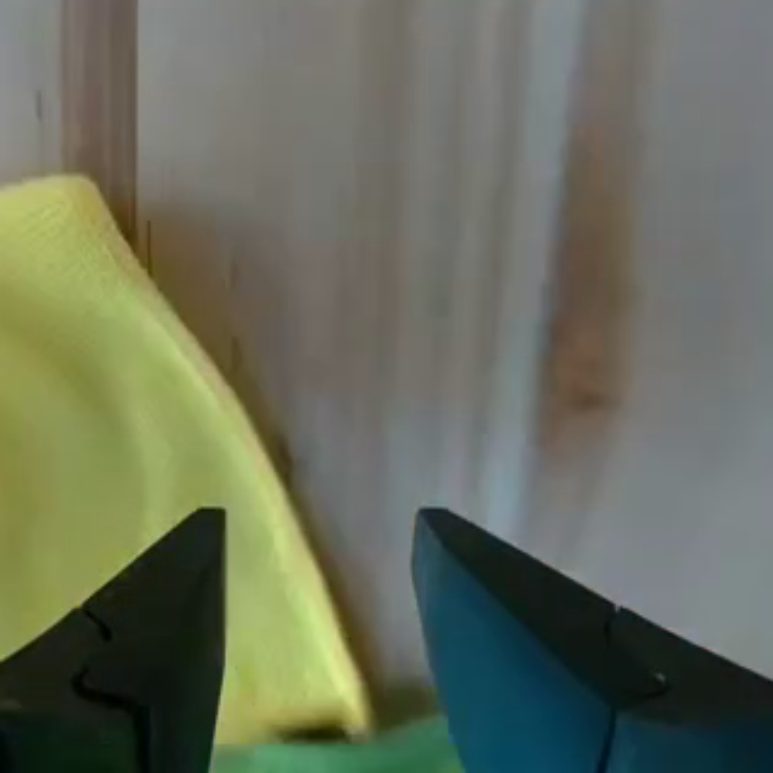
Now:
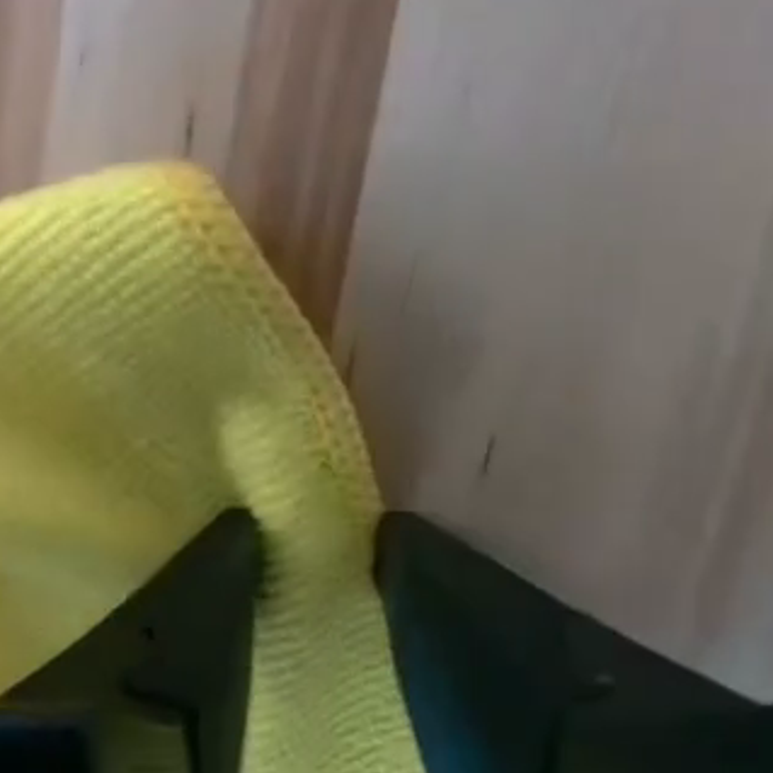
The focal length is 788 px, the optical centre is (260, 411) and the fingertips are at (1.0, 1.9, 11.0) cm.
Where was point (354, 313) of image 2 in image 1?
[143, 212]
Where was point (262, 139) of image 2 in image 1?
[79, 107]
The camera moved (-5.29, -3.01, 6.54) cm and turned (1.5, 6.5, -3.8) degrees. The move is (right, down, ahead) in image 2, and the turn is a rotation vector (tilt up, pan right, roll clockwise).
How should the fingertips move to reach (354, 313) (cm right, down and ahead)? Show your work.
Same point in image 1: (143, 212)
Lens distortion: small
Corrected for the turn = (143, 212) rotated by (-1.5, -6.5, 3.8) degrees = (64, 219)
Parallax in x = 64 - 354 = -290 px
Pixels from centre = 64 - 260 = -196 px
Depth = (focal length · move right - pixels from centre · move ahead) / parallax = (788 · (-5.29) - (-196) · 6.54) / (-290) = (-4168.52 - (-1281.84)) / (-290) = -2886.68 / (-290) = 10.0 cm
Right of the camera = (x - centre x) · depth / focal length = (354 - 260) · 10.0 / 788 = 1.2 cm
Down from the camera = (y - centre y) · depth / focal length = (313 - 411) · 10.0 / 788 = -1.2 cm
From the fingertips = (right, down, depth) - fingertips = (1.2, -1.2, 10.0) - (1.0, 1.9, 11.0) = (0.2, -3.1, -1.0) cm
Between the fingers? no
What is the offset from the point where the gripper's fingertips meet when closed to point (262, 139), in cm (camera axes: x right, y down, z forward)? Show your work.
Same point in image 1: (79, 107)
Lens distortion: small
Corrected for the turn = (79, 107) rotated by (-1.5, -6.5, 3.8) degrees = (5, 107)
Parallax in x = 5 - 262 = -257 px
Pixels from centre = 5 - 260 = -255 px
Depth = (focal length · move right - pixels from centre · move ahead) / parallax = (788 · (-5.29) - (-255) · 6.54) / (-257) = (-4168.52 - (-1667.7)) / (-257) = -2500.82 / (-257) = 9.7 cm
Right of the camera = (x - centre x) · depth / focal length = (262 - 260) · 9.7 / 788 = 0.0 cm
Down from the camera = (y - centre y) · depth / focal length = (139 - 411) · 9.7 / 788 = -3.3 cm
From the fingertips = (right, down, depth) - fingertips = (0.0, -3.3, 9.7) - (1.0, 1.9, 11.0) = (-1.0, -5.2, -1.3) cm
Between the fingers? no
